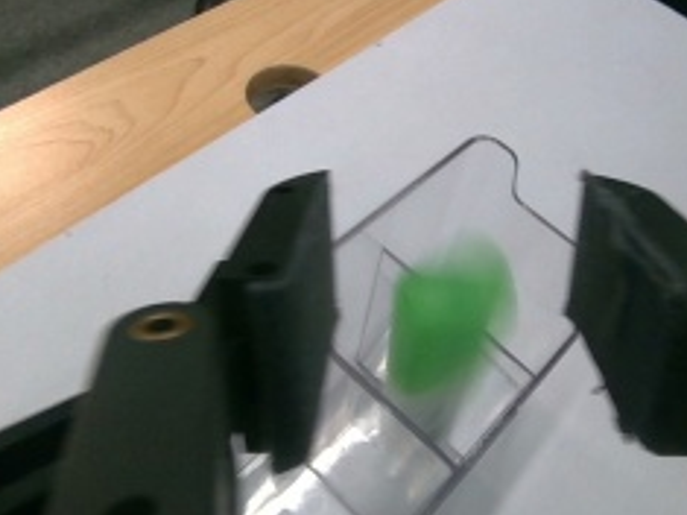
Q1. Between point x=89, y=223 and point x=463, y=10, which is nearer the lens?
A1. point x=89, y=223

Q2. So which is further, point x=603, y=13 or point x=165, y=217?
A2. point x=603, y=13

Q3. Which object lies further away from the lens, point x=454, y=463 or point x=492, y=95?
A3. point x=492, y=95

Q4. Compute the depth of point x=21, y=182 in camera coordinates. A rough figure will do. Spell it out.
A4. thirty-two centimetres

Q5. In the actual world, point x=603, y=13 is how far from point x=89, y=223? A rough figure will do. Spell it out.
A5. thirty-five centimetres

